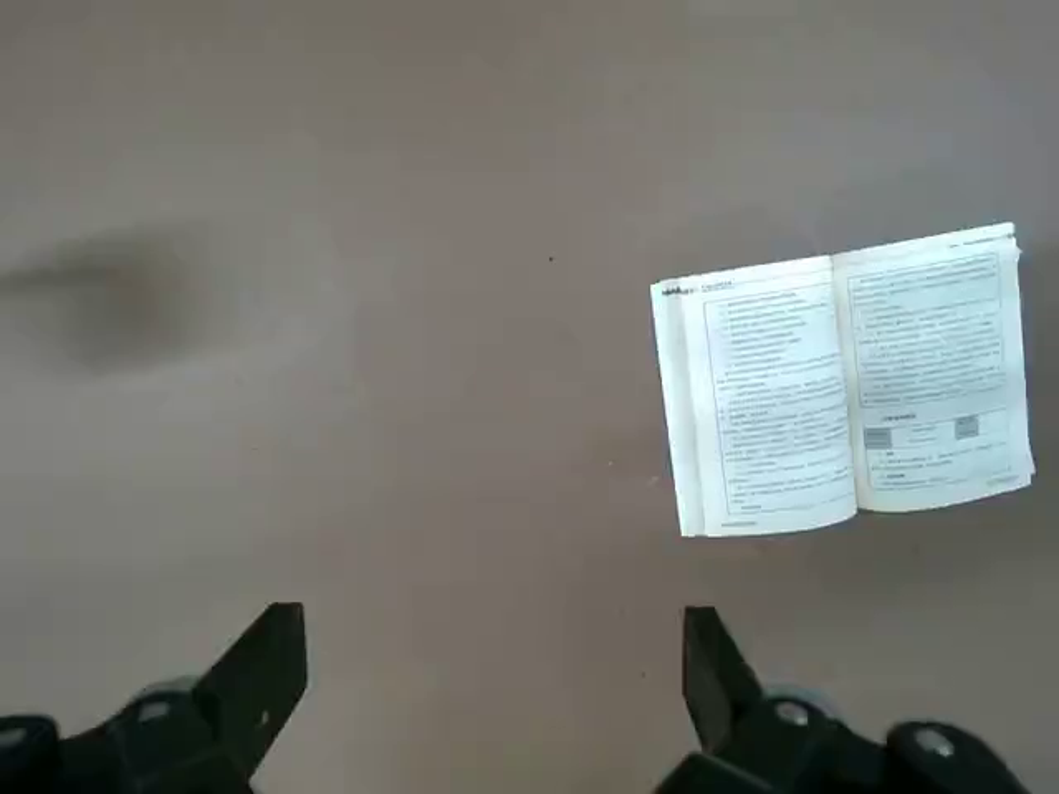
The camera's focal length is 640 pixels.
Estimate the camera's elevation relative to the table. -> 23.0 inches
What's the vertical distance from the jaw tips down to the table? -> 17.1 inches
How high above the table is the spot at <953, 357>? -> 0.8 inches
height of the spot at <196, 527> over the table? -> 0.0 inches
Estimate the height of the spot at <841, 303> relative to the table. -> 0.6 inches
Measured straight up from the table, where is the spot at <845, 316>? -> 0.7 inches
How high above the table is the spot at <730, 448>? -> 1.1 inches
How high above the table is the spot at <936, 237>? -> 1.1 inches
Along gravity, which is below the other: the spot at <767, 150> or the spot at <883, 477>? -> The spot at <767, 150>
